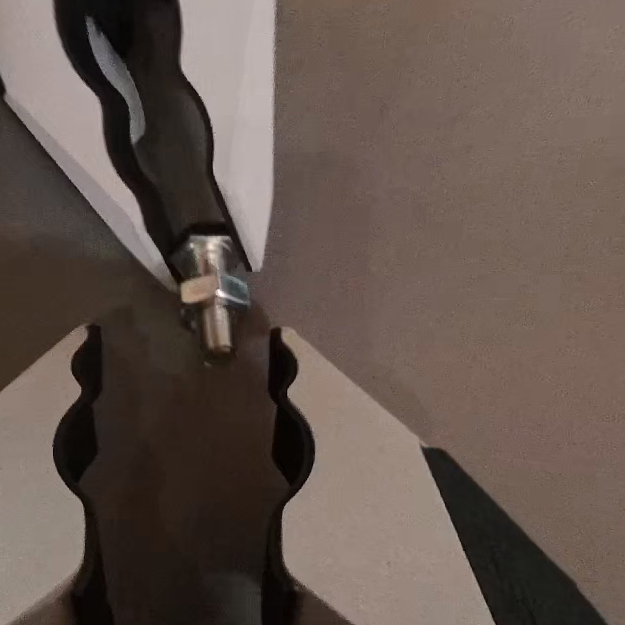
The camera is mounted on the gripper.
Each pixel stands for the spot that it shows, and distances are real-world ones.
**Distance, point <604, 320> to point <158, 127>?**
149 mm

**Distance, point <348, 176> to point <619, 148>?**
87 mm

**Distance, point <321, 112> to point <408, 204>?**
44 mm

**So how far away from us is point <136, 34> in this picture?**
203 mm

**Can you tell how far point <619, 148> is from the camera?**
213 mm

